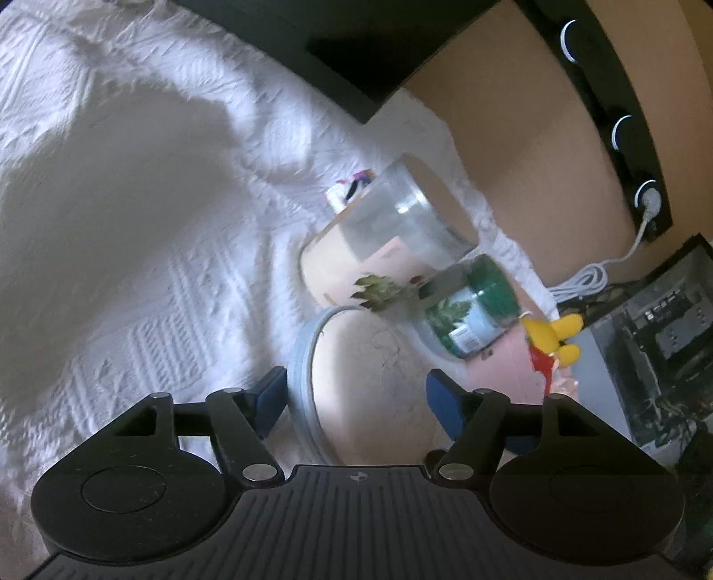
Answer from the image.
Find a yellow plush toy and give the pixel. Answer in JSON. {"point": [555, 337]}
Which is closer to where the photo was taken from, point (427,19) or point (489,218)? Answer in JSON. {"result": "point (427,19)"}
